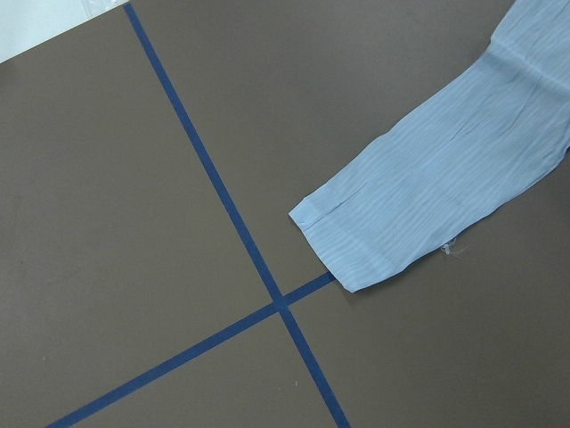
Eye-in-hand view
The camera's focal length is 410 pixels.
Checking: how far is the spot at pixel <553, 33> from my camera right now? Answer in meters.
0.45 m
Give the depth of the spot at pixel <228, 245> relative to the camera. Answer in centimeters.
41 cm
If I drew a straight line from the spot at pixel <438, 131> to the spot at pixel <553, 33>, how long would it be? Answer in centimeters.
18 cm
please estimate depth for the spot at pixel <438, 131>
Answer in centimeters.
42 cm
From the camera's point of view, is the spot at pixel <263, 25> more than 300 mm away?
yes
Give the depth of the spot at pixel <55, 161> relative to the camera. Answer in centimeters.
44 cm
